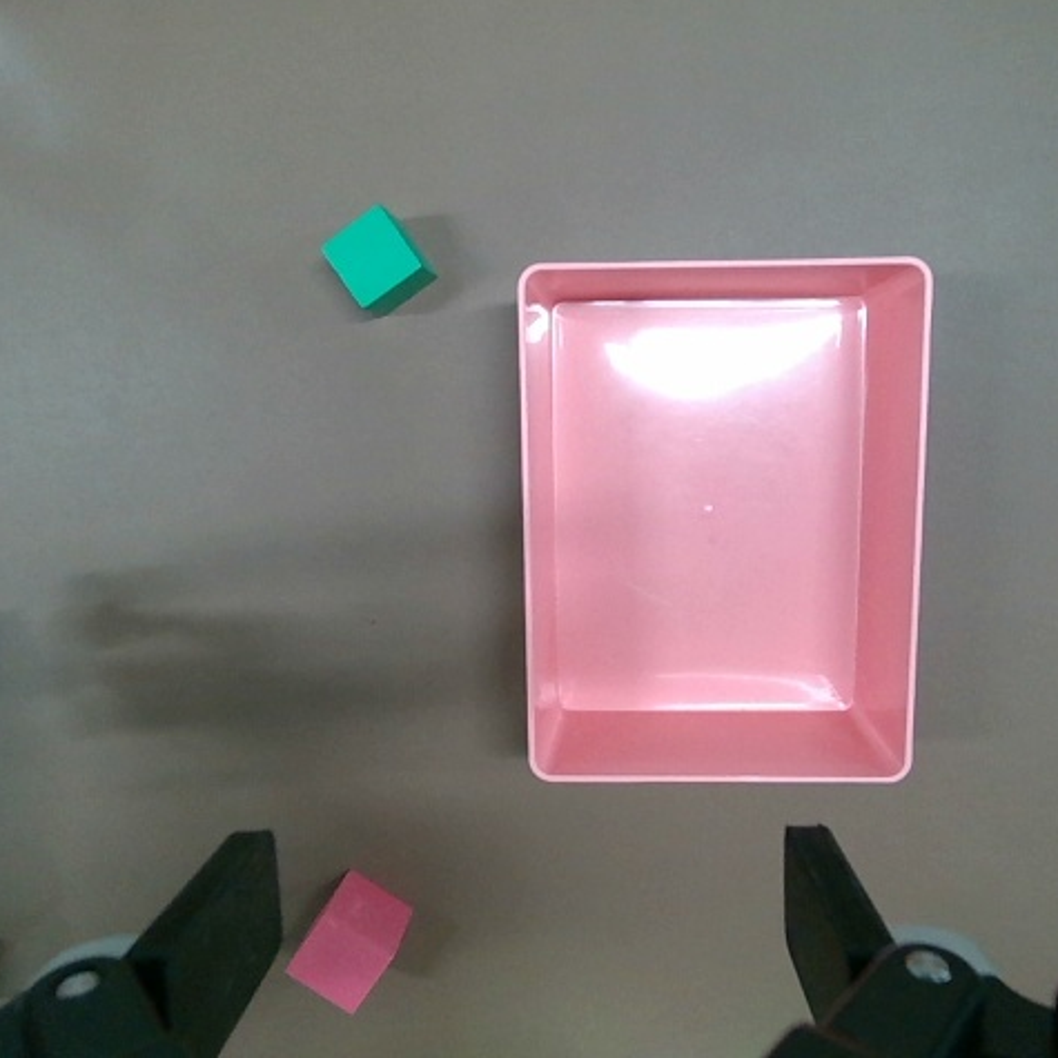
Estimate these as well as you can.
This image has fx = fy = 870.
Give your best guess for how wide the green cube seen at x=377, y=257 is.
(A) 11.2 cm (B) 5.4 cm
B
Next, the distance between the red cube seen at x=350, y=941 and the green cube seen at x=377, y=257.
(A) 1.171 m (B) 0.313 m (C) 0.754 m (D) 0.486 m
D
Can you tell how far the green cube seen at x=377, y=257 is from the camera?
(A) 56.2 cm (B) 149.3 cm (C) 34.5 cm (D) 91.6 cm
A
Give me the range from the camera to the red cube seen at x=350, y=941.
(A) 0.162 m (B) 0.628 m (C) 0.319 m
B
